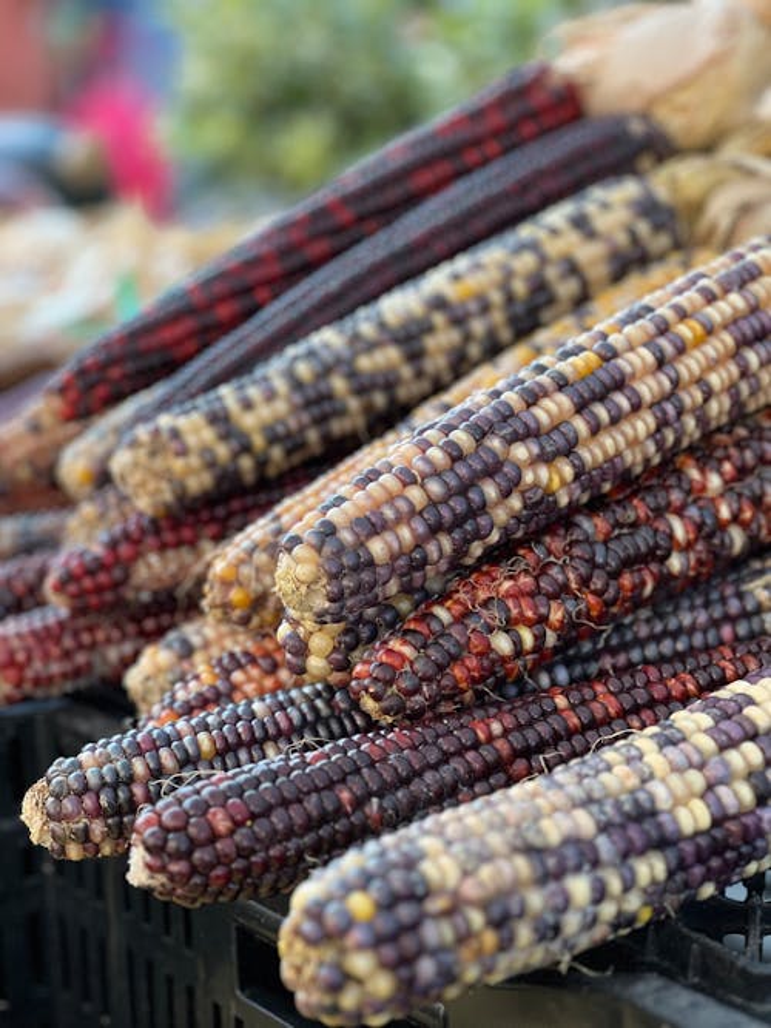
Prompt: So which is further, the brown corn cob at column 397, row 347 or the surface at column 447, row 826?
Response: The brown corn cob at column 397, row 347

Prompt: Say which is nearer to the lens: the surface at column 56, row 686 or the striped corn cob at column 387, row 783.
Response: The striped corn cob at column 387, row 783

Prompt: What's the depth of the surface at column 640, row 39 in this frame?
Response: 62.4 cm

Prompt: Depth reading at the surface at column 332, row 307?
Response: 58.2 cm

